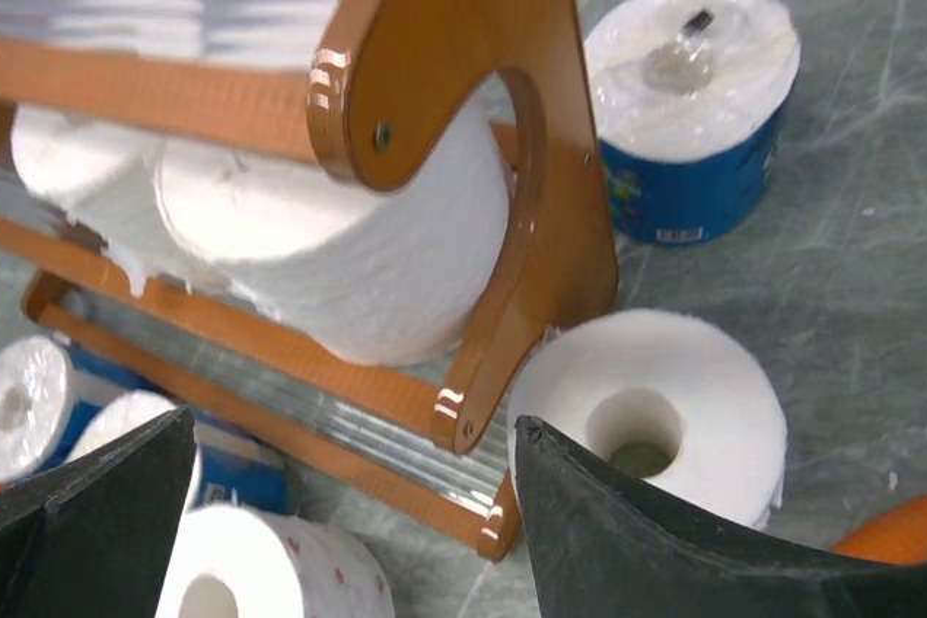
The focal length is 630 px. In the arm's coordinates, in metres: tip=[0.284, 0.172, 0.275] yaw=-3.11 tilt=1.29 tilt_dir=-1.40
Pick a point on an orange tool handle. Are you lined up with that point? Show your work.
Orange tool handle: at (914, 531)
Spot straight below the gripper: (558, 536)
Error right in the image ~ 0.163 m
Error up in the image ~ -0.006 m
Image right, in the arm's axes = (cos(yaw), sin(yaw)) = (cos(-3.11), sin(-3.11)) = (-1.000, -0.032)
Image up, in the arm's axes = (-sin(yaw), cos(yaw)) = (0.032, -1.000)
Move = error right * image right + error up * image up = 0.163 * (-1.000, -0.032) + (-0.006) * (0.032, -1.000) = (-0.163, 0.001) m
Target = tip + move = (0.284, 0.172) + (-0.163, 0.001) = (0.121, 0.173) m
Distance to move = sqrt((-0.163)**2 + 0.001**2) = 0.163 m
Lined up (within 0.02 m)? 0.163 >= 0.02, so no
